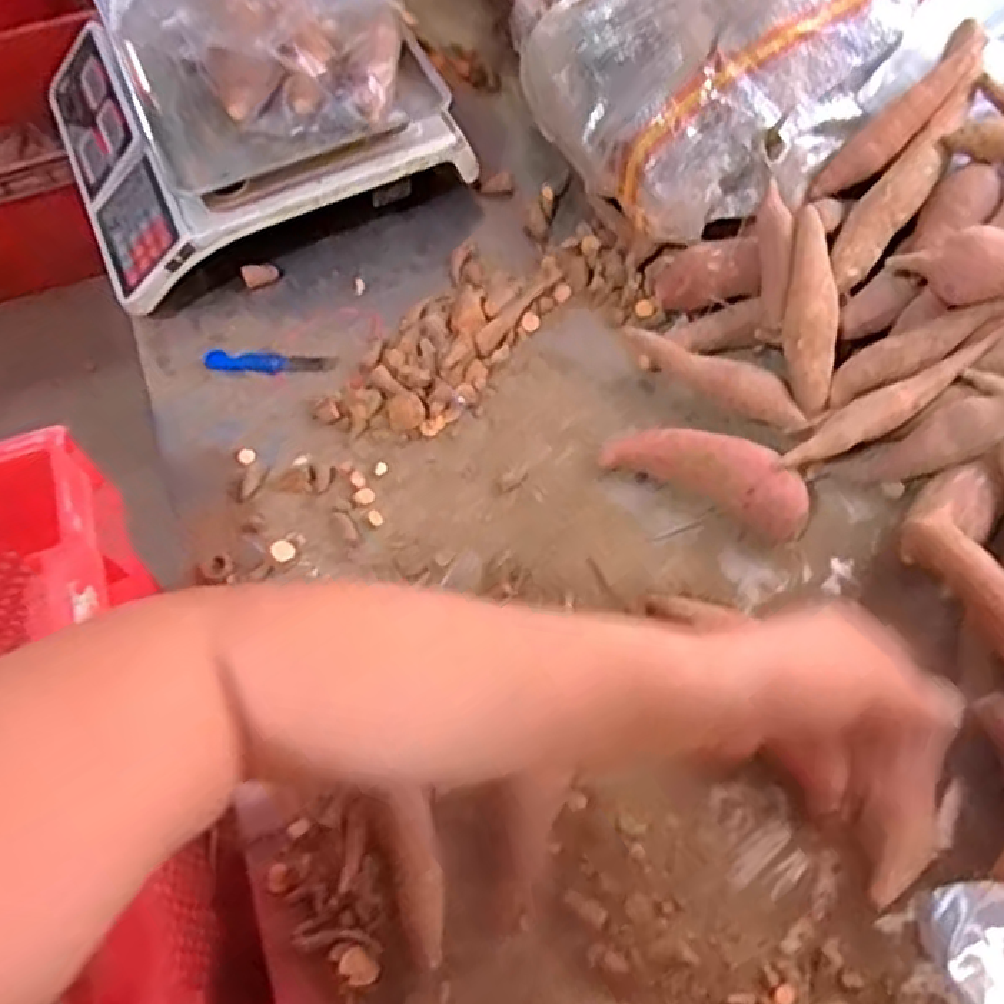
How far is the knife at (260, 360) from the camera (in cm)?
75.4
